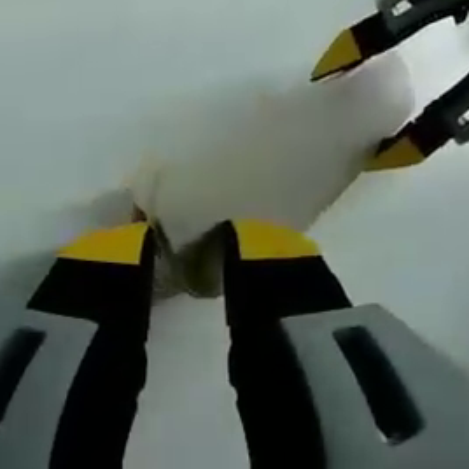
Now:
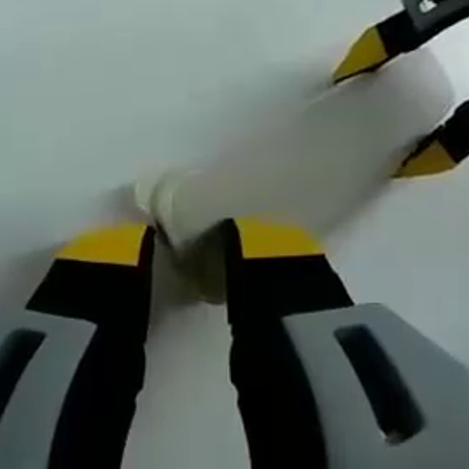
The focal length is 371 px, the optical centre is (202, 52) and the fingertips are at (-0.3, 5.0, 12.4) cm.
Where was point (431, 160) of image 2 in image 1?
[401, 153]
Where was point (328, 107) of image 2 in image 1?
[304, 108]
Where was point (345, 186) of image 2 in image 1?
[321, 181]
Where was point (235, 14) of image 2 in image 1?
[210, 25]
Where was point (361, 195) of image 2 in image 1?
[336, 189]
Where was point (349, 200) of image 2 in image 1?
[324, 194]
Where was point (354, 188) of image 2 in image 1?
[329, 183]
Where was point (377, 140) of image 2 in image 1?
[350, 137]
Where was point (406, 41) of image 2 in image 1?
[380, 43]
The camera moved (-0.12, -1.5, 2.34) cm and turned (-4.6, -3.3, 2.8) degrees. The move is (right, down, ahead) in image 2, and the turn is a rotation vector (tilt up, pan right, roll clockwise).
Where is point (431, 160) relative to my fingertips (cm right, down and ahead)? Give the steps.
Same point in image 1: (401, 153)
Lens distortion: too large to triangulate
Depth by eye: about 17.8 cm
Right of the camera: about 13.3 cm
Down from the camera: about 6.2 cm
From the fingertips = (right, down, depth) - fingertips = (13.3, 6.2, 17.8) - (-0.3, 5.0, 12.4) = (13.6, 1.2, 5.4) cm
Is that point where the fingertips would close? no
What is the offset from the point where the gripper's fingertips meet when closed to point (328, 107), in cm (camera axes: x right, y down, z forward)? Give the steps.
Same point in image 1: (304, 108)
Lens distortion: small
Corrected for the turn = (304, 108) rotated by (4.6, 3.3, -2.8) degrees = (328, 73)
Shift in y = 73 - 107 = -34 px
Pixels from centre = 73 - 52 = 21 px
Depth = (focal length * move down - pixels from centre * move ahead) / shift = (371 * (-1.5) - 21 * 2.34) / (-34) = (-556.5 - 49.14) / (-34) = -605.64 / (-34) = 17.8 cm
Right of the camera: about 6.3 cm
Down from the camera: about 2.8 cm
From the fingertips = (right, down, depth) - fingertips = (6.3, 2.8, 17.8) - (-0.3, 5.0, 12.4) = (6.6, -2.2, 5.4) cm
Is that point where the fingertips would close? no
